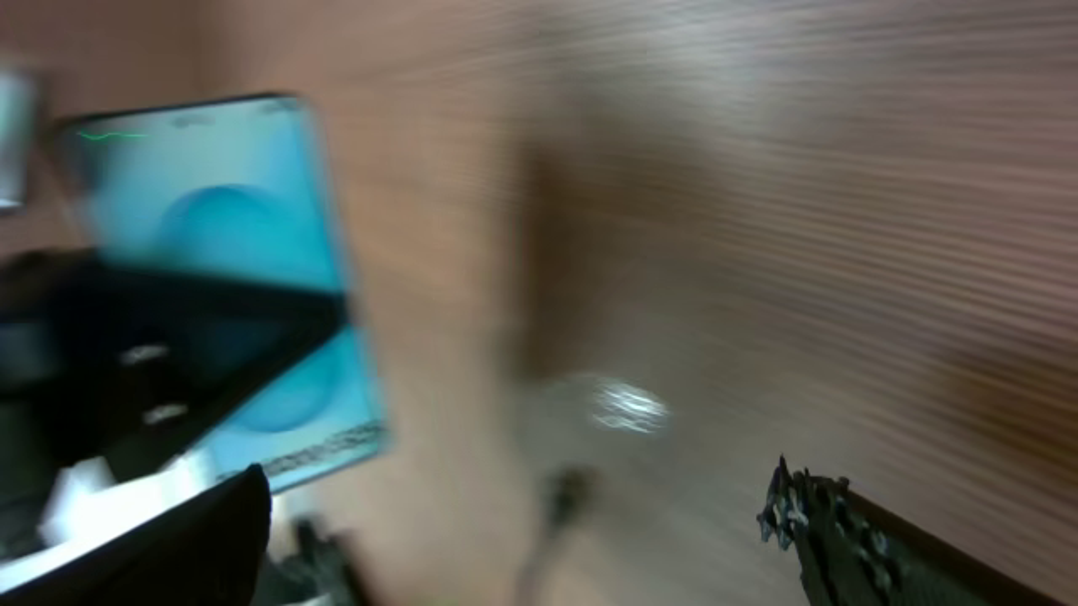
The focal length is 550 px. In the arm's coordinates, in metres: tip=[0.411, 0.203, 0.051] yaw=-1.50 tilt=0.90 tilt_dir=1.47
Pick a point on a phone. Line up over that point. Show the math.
Phone: at (213, 219)
Where the gripper would land: (731, 401)
Error right in the image ≈ -0.139 m
Error up in the image ≈ 0.035 m
Image right, in the arm's axes = (cos(yaw), sin(yaw)) = (cos(-1.50), sin(-1.50)) = (0.071, -0.997)
Image up, in the arm's axes = (-sin(yaw), cos(yaw)) = (0.997, 0.071)
Move = error right * image right + error up * image up = -0.139 * (0.071, -0.997) + 0.035 * (0.997, 0.071) = (0.025, 0.141) m
New position = tip + move = (0.411, 0.203) + (0.025, 0.141) = (0.436, 0.344) m
Distance to move = sqrt(0.025^2 + 0.141^2) = 0.143 m
Already lined up (within 0.02 m)? 0.143 >= 0.02, so no
